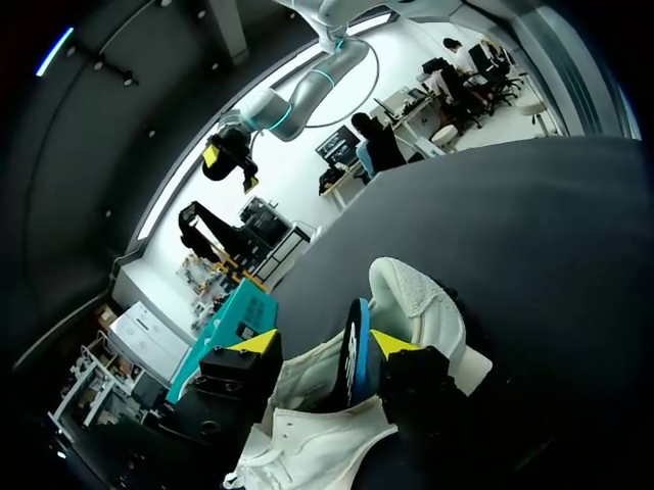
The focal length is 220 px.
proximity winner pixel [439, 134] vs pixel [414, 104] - pixel [439, 134]
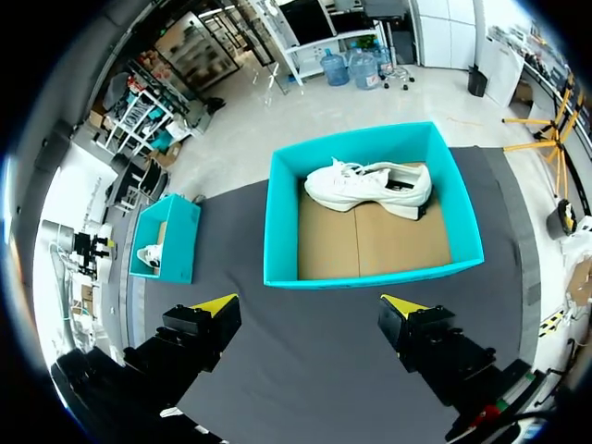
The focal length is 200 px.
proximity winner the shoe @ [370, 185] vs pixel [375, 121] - the shoe @ [370, 185]
